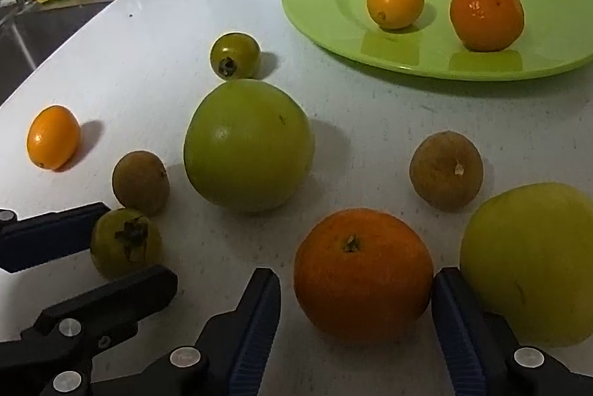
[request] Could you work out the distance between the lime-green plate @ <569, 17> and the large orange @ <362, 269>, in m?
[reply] 0.220 meters
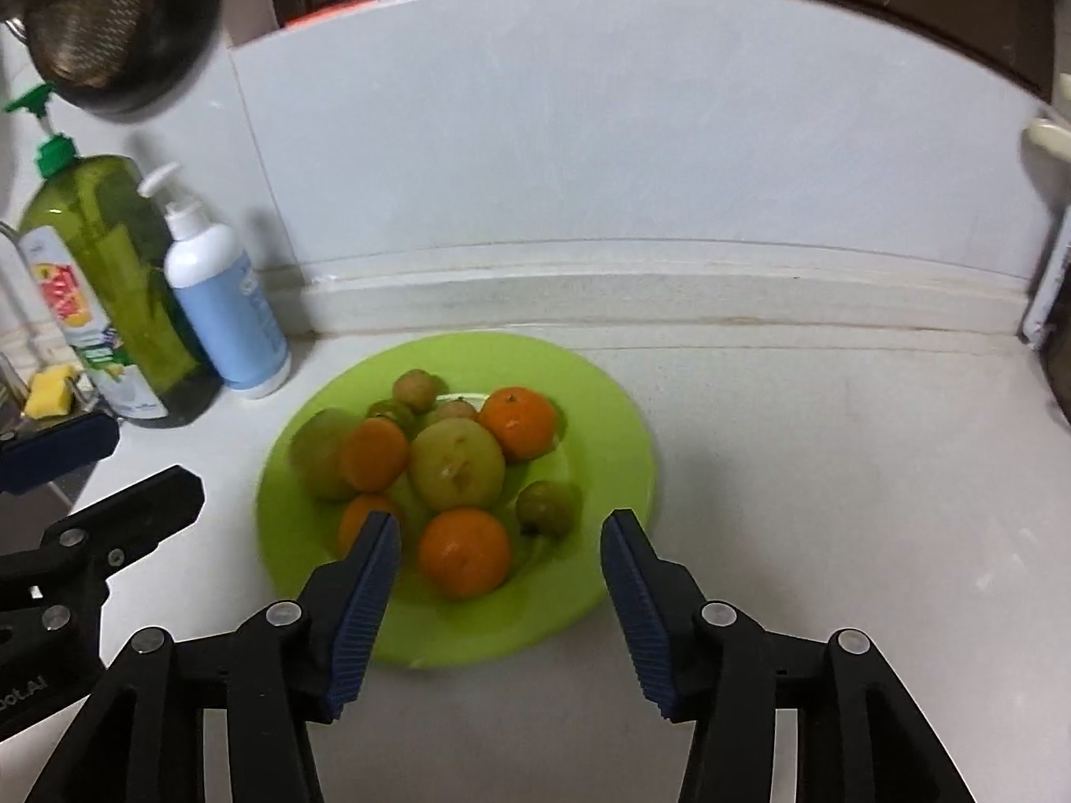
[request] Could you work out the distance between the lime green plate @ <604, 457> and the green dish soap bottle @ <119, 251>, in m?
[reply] 0.338 meters
